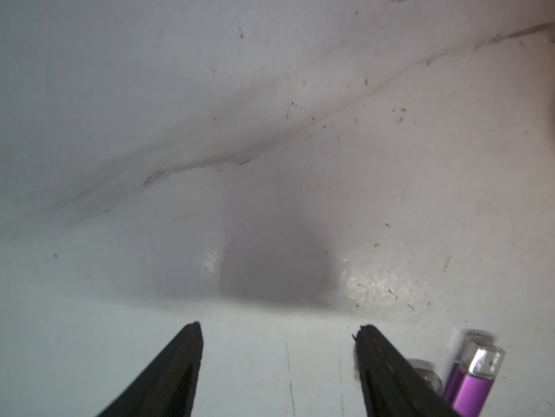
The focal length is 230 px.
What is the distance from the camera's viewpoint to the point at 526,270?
4.26 inches

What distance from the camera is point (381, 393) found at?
0.079m

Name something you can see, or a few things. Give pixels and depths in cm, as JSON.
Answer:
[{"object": "purple drive", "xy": [469, 382], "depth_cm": 11.6}]

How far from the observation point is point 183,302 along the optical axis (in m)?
0.119

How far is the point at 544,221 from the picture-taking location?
0.103 m

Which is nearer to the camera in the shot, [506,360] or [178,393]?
[178,393]

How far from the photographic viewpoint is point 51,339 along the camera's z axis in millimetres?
126

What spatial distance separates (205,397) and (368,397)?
0.090m

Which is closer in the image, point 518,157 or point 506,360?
point 518,157

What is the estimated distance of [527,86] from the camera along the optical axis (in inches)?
3.60

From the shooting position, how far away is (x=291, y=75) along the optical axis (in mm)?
94

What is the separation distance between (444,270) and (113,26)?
17.3cm

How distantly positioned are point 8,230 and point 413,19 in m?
0.197

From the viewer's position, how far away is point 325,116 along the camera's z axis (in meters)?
0.097

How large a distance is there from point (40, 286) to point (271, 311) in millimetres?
116

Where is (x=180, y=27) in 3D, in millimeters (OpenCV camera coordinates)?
(-38, -66, 92)

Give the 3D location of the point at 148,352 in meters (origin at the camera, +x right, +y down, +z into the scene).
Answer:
(-0.068, 0.071, 0.126)
